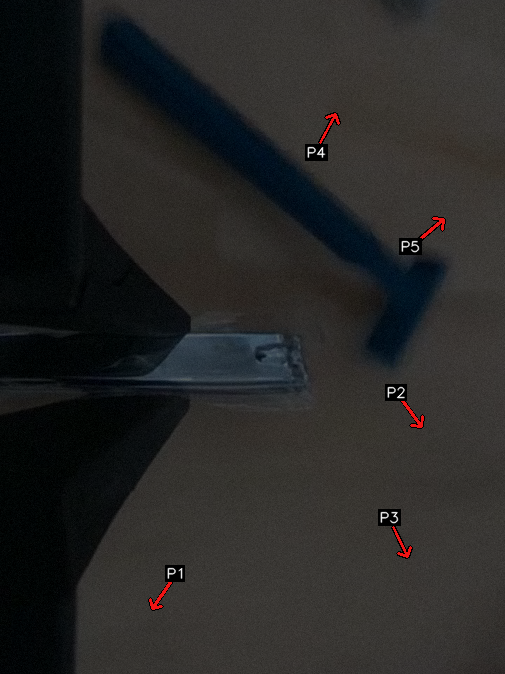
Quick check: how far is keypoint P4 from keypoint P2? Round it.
Somewhere around 10 cm.

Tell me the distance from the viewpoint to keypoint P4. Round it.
About 14 cm.

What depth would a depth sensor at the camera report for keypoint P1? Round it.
That's 11 cm.

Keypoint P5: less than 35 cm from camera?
Yes.

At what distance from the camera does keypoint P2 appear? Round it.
Estimated at 15 cm.

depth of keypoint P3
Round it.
15 cm, roughly.

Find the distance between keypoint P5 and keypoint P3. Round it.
Around 11 cm.

